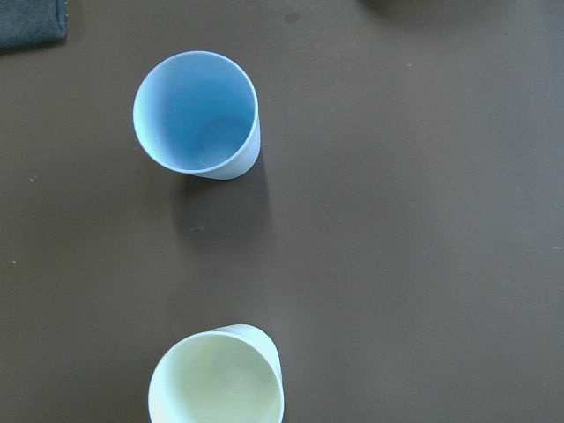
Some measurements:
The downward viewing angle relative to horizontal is 82°.
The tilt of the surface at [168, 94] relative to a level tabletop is 81°.
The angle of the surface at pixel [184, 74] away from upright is 10°.
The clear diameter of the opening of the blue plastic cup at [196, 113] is 7.2 cm.
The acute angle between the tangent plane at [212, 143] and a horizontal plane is 2°.
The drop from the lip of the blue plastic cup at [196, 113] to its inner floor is 8.1 cm.
